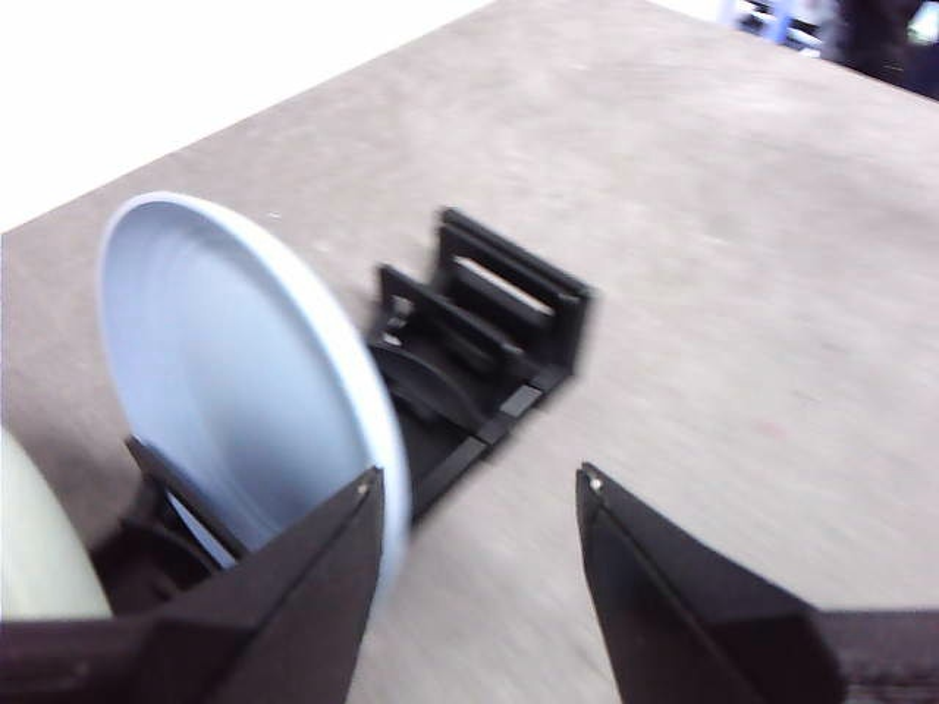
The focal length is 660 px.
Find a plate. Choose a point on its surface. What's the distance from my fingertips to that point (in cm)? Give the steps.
Where the fingertips would meet: at (480, 487), depth ≈ 13.3 cm
Plate: at (245, 374), depth ≈ 30.5 cm
Ahead = object depth - fingertip depth = 30.5 - 13.3 = 17.2 cm
Right of the fingertips ≈ -10.8 cm
Down from the fingertips ≈ -1.7 cm
Total distance = √(ahead² + right² + down²) = √(17.2² + (-10.8)² + (-1.7)²) = 20.4 cm
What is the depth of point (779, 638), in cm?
6.2
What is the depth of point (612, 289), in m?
0.489
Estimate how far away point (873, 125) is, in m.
0.625
